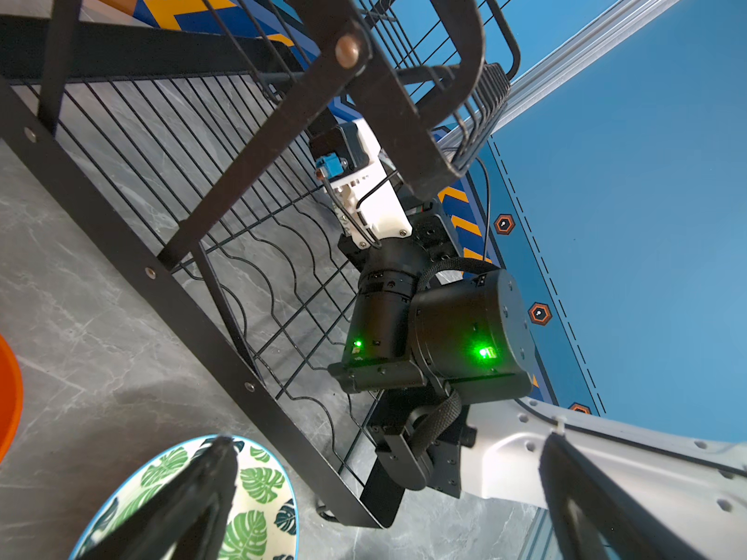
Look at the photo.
* **the dish rack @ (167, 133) up/down from approach axis (gripper frame):** 6.7 centimeters up
* **the pale grey-green patterned bowl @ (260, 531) left-right relation to gripper:** left
* **the dish rack L/R of the gripper:** left
* **gripper-frame up/down to the pale grey-green patterned bowl:** 16.2 centimeters down
